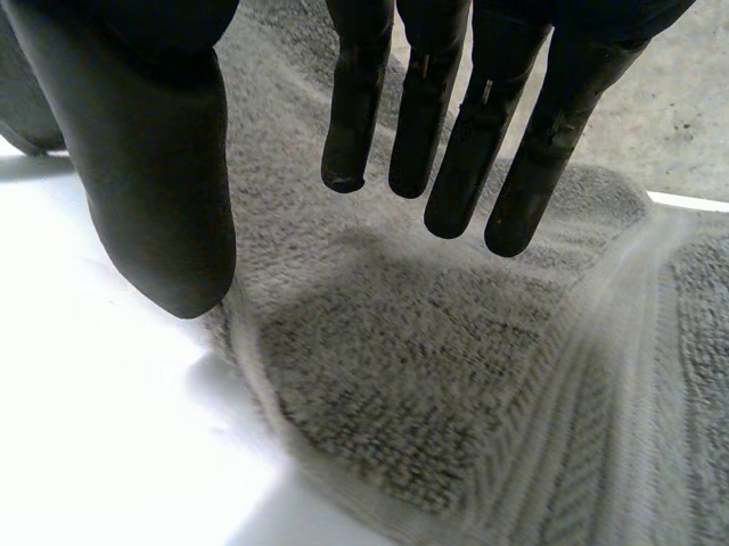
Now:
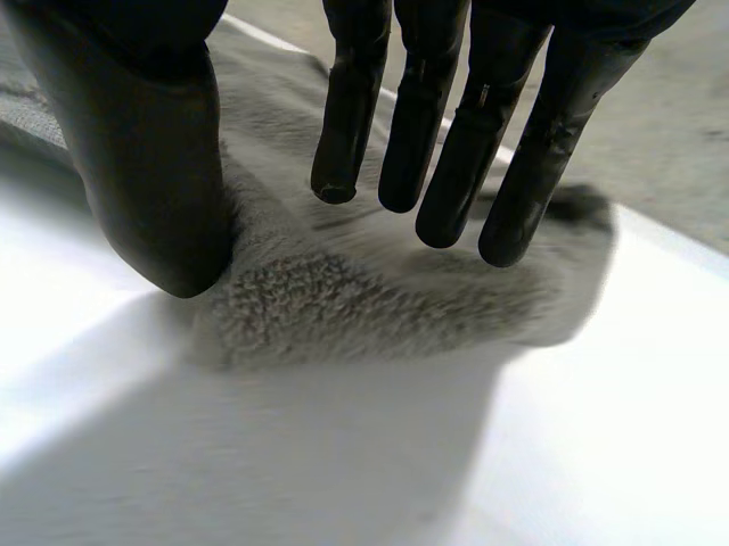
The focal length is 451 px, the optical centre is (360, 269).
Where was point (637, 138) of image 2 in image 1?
out of view
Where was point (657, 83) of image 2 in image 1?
out of view
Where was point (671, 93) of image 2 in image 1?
out of view
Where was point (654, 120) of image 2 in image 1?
out of view
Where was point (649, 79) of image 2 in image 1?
out of view
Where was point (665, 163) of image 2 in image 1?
out of view
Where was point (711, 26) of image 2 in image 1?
out of view
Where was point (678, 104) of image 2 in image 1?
out of view
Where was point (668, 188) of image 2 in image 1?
out of view
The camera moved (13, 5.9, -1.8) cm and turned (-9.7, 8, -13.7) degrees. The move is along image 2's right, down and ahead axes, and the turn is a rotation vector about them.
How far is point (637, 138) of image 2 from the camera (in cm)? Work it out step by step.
Same point in image 1: out of view, so can't triangulate
Estimated depth ≈ 51.7 cm
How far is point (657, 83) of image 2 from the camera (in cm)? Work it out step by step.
Same point in image 1: out of view, so can't triangulate
Estimated depth ≈ 49.2 cm
